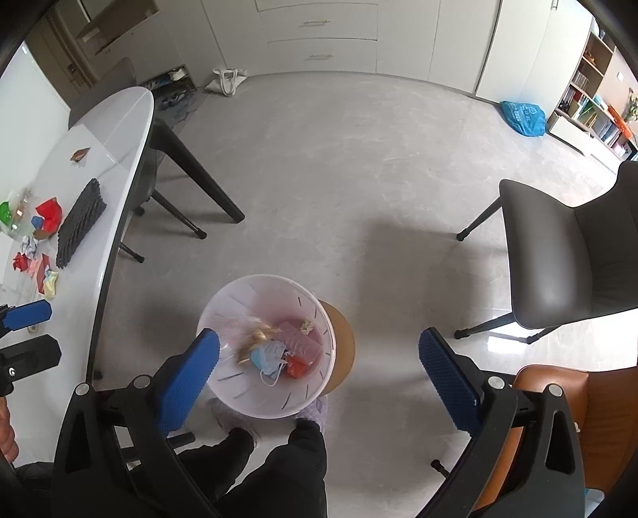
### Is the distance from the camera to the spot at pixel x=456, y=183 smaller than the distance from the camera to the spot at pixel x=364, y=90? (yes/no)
Yes

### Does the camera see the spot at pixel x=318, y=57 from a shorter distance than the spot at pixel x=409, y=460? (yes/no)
No

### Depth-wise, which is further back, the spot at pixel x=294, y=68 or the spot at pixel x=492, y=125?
The spot at pixel x=294, y=68

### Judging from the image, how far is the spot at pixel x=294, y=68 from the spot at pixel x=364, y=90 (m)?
0.61 m

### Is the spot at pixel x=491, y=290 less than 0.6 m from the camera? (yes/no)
No

